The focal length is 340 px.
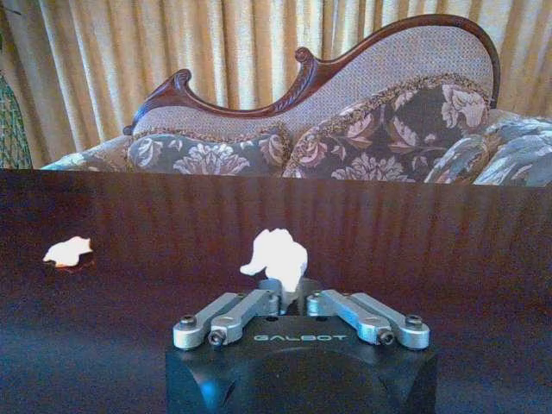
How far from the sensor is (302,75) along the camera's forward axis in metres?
1.50

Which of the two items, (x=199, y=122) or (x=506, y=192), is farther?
(x=199, y=122)

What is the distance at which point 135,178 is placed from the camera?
44.0 centimetres

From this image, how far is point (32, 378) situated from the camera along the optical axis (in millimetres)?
177

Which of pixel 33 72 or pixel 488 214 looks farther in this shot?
pixel 33 72

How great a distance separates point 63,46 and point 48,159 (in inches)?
31.90

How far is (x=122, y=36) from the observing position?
2025mm

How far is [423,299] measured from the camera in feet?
0.73

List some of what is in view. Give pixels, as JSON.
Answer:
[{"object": "crumpled white paper scrap", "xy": [278, 255]}]

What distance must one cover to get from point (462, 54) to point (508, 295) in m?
1.40

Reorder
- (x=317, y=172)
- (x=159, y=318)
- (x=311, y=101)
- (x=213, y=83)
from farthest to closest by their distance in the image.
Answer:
(x=213, y=83), (x=311, y=101), (x=317, y=172), (x=159, y=318)

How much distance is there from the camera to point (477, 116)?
1.18 metres

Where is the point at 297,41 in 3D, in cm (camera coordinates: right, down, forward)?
(14.1, -93.6, 188.2)

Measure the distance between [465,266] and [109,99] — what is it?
95.03 inches

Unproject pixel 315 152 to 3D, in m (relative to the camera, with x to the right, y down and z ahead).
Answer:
(0.164, -0.219, 1.305)

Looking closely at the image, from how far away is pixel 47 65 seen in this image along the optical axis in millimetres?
2148

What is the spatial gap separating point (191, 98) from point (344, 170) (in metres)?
0.82

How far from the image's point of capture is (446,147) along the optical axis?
47.14 inches
